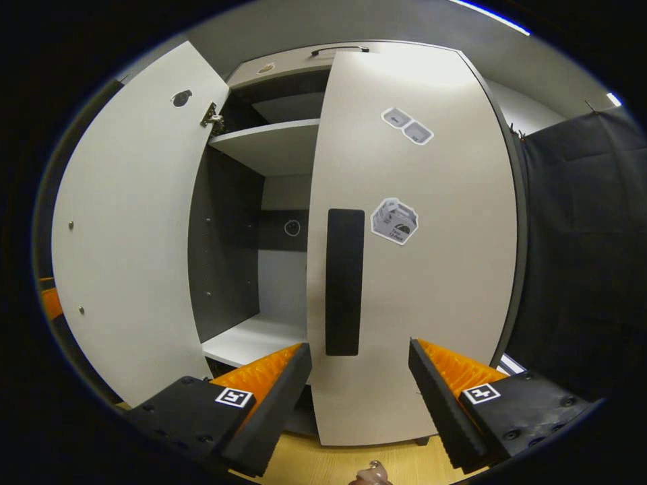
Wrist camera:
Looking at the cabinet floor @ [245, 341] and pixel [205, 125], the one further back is the cabinet floor @ [245, 341].
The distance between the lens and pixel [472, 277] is 188 millimeters.
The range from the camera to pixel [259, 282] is 584 millimeters.
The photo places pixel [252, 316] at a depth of 545 millimeters.
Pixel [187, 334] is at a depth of 291 millimeters.
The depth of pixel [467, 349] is 186 millimeters.
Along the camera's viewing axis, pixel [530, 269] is 633 millimeters out.
